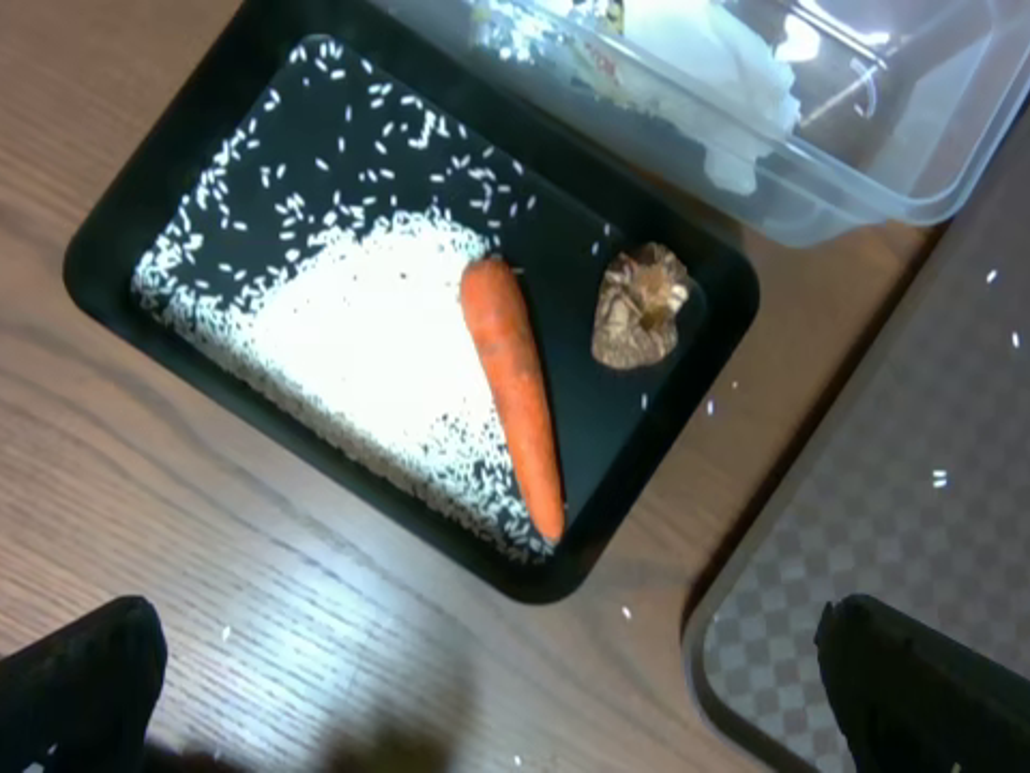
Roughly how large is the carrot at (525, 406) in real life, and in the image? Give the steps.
Actual size: about 13.2 cm
Edge pixels: (478, 262), (564, 526)
Size in pixels = sqrt((564 - 478)^2 + (526 - 262)^2) = 278 px
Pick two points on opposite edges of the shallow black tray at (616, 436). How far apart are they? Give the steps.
Actual size: about 27.9 cm
Edge pixels: (166, 115), (666, 449)
Size in pixels = sqrt((666 - 166)^2 + (449 - 115)^2) = 601 px
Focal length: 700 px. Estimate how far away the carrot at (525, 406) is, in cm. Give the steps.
Distance from the camera = focal length * actual size / size in pixels = 700 * 13.2 / 278 = 33.2 cm
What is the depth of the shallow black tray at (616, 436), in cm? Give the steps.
Distance from the camera = focal length * actual size / size in pixels = 700 * 27.9 / 601 = 32.5 cm
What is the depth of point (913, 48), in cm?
34.2
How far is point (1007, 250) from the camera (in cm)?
35.6
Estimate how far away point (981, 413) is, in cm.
35.2
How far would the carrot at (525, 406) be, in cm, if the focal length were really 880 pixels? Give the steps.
Distance from the camera = focal length * actual size / size in pixels = 880 * 13.2 / 278 = 41.8 cm
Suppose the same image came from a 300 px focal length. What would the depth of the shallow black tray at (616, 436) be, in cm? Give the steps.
Distance from the camera = focal length * actual size / size in pixels = 300 * 27.9 / 601 = 13.9 cm
